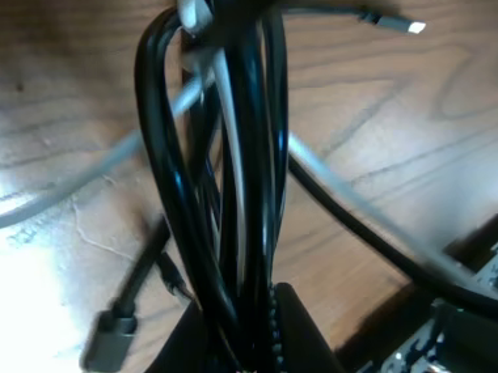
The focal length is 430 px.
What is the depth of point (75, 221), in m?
0.16
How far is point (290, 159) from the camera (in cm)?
22.3
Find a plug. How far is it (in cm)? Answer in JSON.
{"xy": [110, 334], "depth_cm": 17.7}
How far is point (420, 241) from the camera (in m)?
0.36
